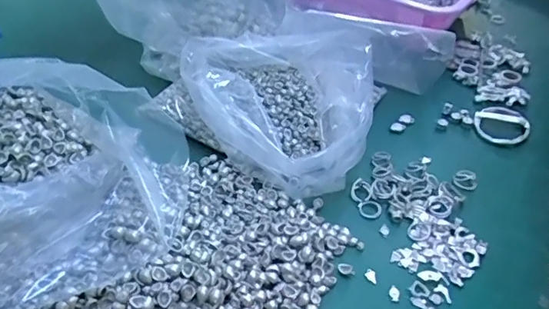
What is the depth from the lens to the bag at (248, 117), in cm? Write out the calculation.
Opposite edges: (180, 78), (373, 78)
Real span across the view ~ 20.8 cm
Span in pixels = 373 - 180 = 193 px
Focal length ~ 490 px
Distance = focal length * real span / span in pixels = 490 * 20.8 / 193 = 52.8 cm
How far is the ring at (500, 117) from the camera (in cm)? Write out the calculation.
Opposite edges: (473, 125), (530, 125)
Real span across the view ~ 6.5 cm
Span in pixels = 530 - 473 = 57 px
Distance = focal length * real span / span in pixels = 490 * 6.5 / 57 = 55.9 cm
